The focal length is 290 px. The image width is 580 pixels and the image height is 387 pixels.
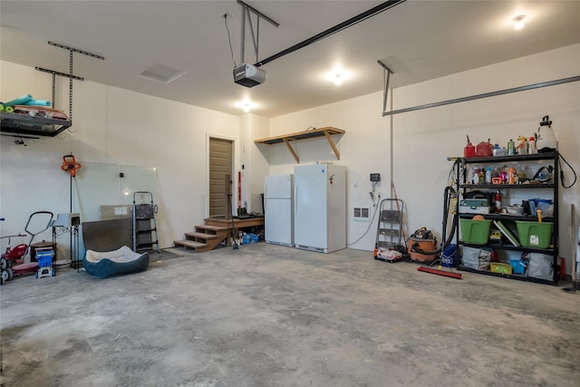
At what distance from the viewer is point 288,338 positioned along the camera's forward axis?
8.12 ft

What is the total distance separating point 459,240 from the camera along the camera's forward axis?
4590mm

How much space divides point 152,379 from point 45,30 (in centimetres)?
426

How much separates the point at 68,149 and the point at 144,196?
1.51 meters

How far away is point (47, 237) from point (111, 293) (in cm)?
225

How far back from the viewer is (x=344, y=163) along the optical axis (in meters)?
6.43

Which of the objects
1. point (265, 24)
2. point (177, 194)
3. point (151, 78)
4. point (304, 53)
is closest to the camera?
point (265, 24)

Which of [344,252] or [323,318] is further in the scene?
[344,252]

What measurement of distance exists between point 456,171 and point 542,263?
1788 millimetres

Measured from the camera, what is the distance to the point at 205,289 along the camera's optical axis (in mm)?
3715

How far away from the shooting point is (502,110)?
4562 mm

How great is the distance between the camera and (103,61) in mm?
4492

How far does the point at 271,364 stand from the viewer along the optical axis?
6.89 ft

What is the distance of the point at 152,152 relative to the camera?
20.3 feet

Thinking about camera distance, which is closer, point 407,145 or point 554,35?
point 554,35

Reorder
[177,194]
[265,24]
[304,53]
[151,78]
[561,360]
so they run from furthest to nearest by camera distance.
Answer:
[177,194] > [151,78] > [304,53] > [265,24] > [561,360]

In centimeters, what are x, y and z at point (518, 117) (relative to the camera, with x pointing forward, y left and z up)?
(443, -348, 116)

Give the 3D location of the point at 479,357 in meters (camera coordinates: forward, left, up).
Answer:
(2.17, -1.42, -1.22)

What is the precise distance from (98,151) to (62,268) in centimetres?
212

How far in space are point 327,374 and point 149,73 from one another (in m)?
5.33

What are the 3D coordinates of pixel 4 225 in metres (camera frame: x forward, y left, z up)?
(4.41, 4.33, -0.48)

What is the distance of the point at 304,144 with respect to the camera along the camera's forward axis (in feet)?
23.6

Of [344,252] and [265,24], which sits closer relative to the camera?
[265,24]
